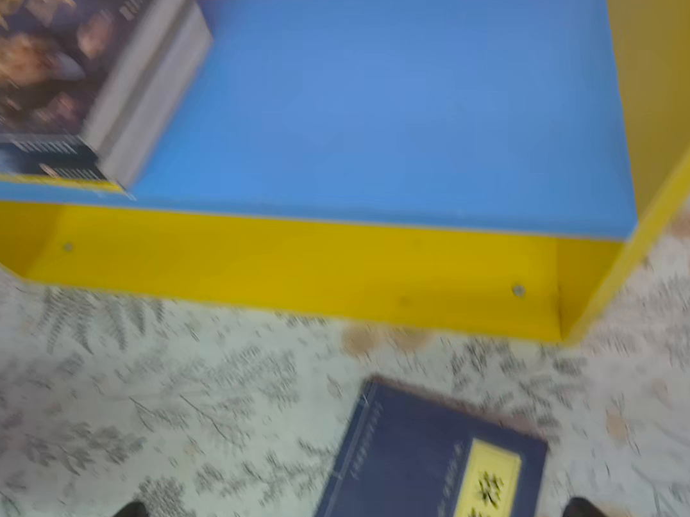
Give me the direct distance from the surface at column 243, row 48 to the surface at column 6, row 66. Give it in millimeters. About 147 mm
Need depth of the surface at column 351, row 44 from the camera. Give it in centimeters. About 30.6 cm
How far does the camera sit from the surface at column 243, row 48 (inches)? About 12.8 in
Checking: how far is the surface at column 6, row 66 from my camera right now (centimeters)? About 28.2 cm
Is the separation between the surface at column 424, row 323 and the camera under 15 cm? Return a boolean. False
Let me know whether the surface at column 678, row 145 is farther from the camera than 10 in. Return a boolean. False
